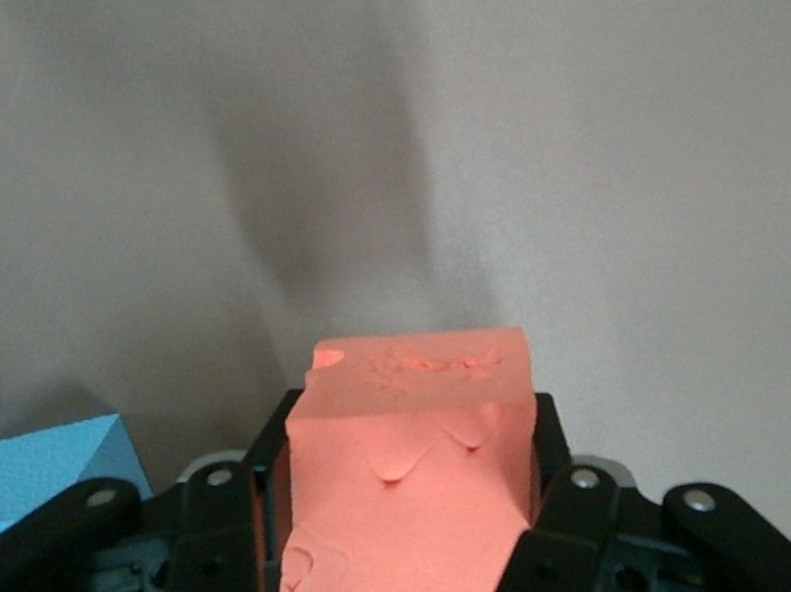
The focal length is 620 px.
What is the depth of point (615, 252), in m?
0.29
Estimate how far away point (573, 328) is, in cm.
29.6
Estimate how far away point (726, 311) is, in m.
0.31
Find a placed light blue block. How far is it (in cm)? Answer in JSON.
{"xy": [11, 476], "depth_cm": 24.3}
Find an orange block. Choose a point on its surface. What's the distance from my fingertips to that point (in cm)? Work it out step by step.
Where the fingertips would meet: at (418, 450), depth ≈ 16.4 cm
Orange block: at (408, 425), depth ≈ 12.9 cm
Ahead = object depth - fingertip depth = 12.9 - 16.4 = -3.5 cm
Right of the fingertips ≈ 0.0 cm
Down from the fingertips ≈ -1.8 cm
Distance = sqrt(ahead^2 + right^2 + down^2) = sqrt((-3.5)^2 + 0.0^2 + (-1.8)^2) = 3.9 cm
